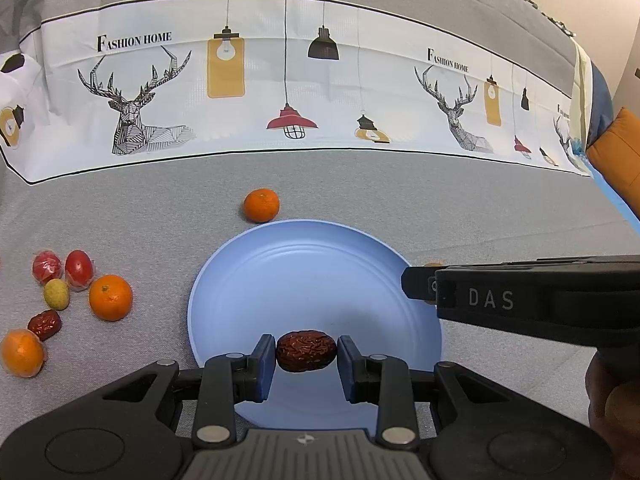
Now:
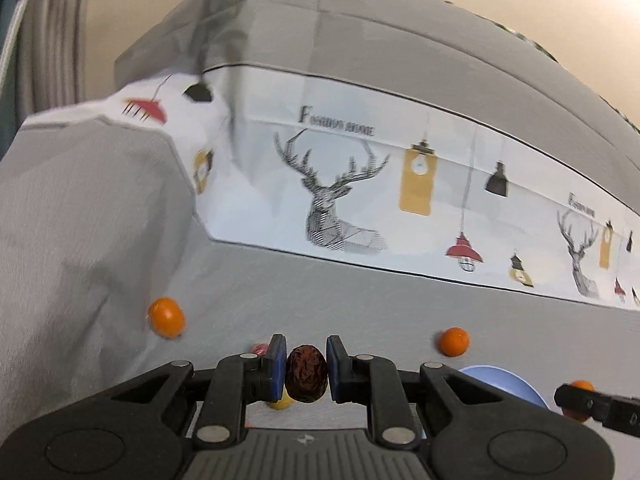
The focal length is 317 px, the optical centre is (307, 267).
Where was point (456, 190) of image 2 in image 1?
[273, 64]
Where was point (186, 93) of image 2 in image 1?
[3, 68]
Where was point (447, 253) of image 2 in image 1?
[268, 126]
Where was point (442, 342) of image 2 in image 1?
[246, 207]
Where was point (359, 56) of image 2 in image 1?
out of view
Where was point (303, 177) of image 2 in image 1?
[109, 100]
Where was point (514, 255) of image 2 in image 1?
[363, 117]
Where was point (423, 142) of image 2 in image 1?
[226, 29]
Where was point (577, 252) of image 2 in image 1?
[452, 109]
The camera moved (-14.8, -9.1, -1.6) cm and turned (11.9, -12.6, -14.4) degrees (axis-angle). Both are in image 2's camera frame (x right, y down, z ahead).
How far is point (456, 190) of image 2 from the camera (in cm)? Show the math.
Same point in image 1: (273, 64)
Lens distortion: too large to triangulate
Estimated depth: about 50.9 cm
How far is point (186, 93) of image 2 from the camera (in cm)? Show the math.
Same point in image 1: (3, 68)
Lens distortion: too large to triangulate
Estimated depth: about 42.4 cm
